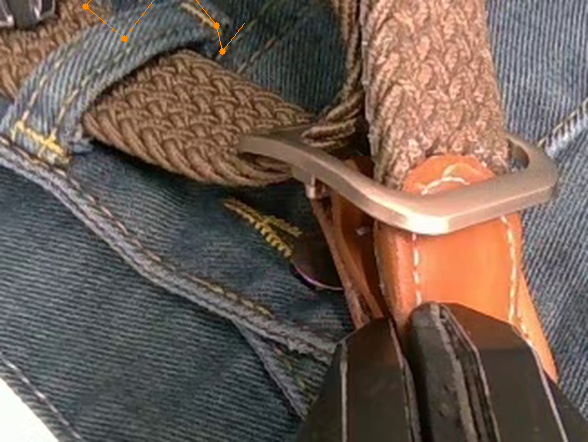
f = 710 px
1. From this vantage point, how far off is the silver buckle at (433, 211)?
8.6 centimetres
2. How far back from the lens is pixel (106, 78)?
13.8 centimetres
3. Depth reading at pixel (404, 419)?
6.5 centimetres
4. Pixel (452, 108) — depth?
9.6 centimetres
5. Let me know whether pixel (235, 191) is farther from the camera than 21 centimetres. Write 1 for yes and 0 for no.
0
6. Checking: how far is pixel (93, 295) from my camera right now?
14.3 centimetres
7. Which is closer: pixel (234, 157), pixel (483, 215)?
Pixel (483, 215)
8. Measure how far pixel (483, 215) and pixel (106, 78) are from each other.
8.0 centimetres
